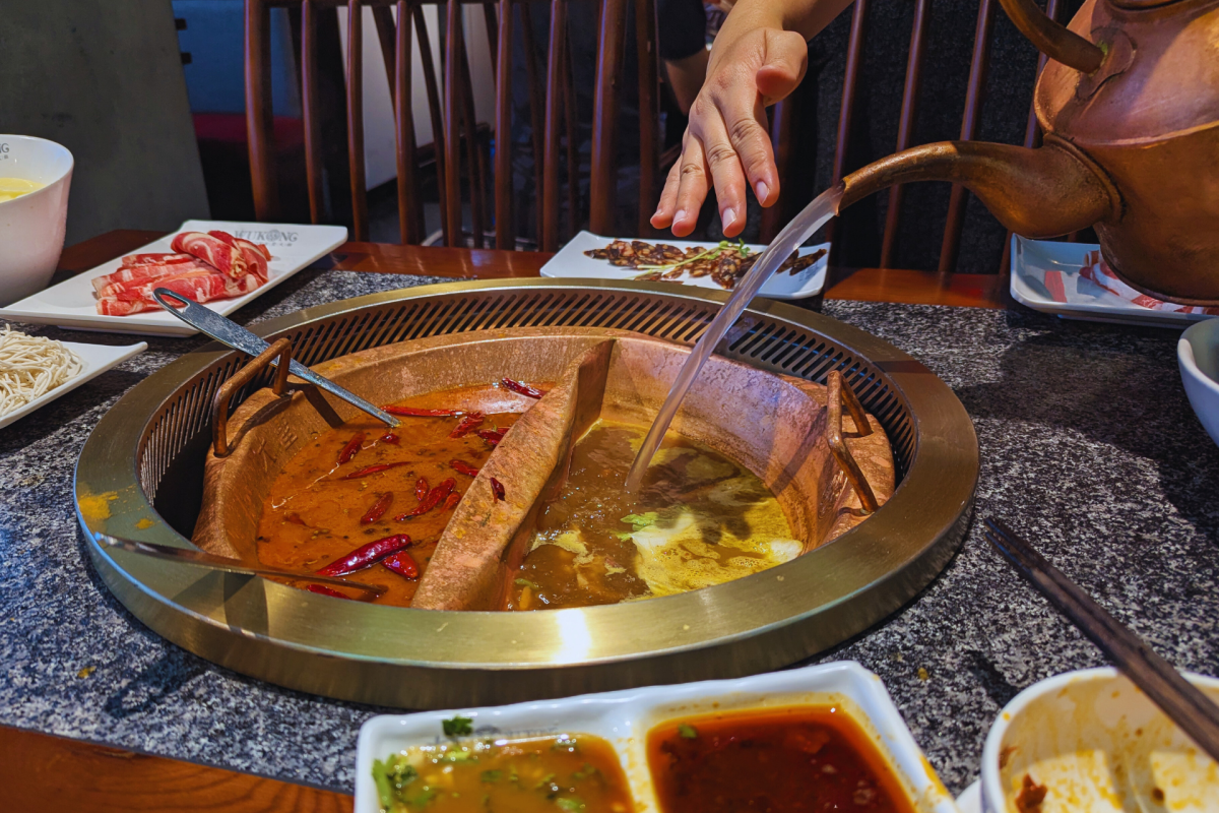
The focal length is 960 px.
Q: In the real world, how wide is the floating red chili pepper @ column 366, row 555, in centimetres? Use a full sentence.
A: The estimated width of the floating red chili pepper @ column 366, row 555 is 1.1 cm.
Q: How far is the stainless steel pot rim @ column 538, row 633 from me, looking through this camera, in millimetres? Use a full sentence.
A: The stainless steel pot rim @ column 538, row 633 has a depth from the camera of 378 mm.
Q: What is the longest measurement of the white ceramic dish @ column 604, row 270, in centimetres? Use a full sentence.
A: At full length, the white ceramic dish @ column 604, row 270 measures close to 24.0 cm.
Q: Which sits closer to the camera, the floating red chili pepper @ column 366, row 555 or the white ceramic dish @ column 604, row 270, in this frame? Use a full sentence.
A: Between the floating red chili pepper @ column 366, row 555 and the white ceramic dish @ column 604, row 270, the one closer to the camera is the floating red chili pepper.
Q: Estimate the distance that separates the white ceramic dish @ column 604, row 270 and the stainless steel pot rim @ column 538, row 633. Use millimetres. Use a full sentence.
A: From the white ceramic dish @ column 604, row 270 to the stainless steel pot rim @ column 538, row 633 it is 529 mm.
